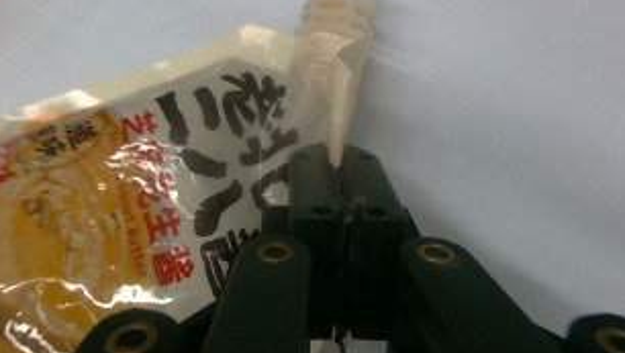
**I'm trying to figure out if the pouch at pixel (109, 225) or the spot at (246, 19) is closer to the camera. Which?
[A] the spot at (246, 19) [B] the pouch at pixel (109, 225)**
[B]

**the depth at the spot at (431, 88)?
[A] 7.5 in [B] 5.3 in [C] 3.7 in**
[B]

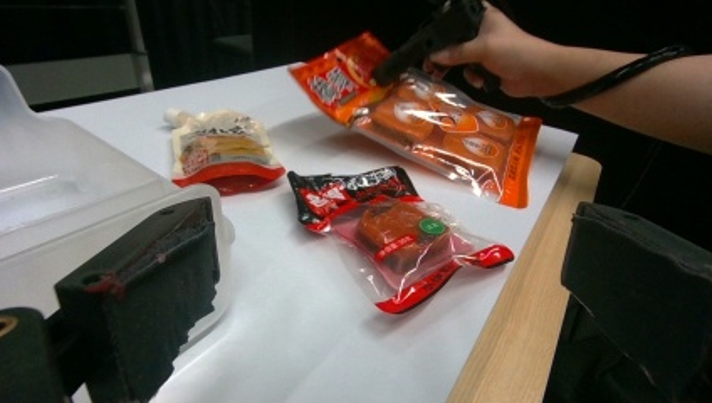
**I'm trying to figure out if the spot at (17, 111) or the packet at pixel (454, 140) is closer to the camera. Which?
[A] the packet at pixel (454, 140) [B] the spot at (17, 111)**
[B]

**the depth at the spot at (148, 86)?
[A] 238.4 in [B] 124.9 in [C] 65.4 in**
[C]

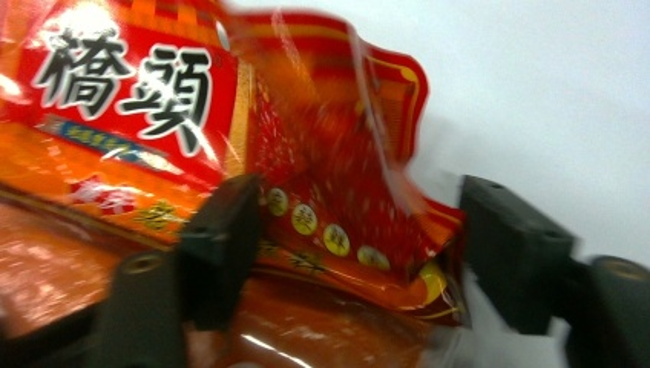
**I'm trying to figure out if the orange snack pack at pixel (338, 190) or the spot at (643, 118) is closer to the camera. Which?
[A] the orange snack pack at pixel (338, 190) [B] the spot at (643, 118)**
[A]

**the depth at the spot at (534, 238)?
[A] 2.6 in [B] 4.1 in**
[A]

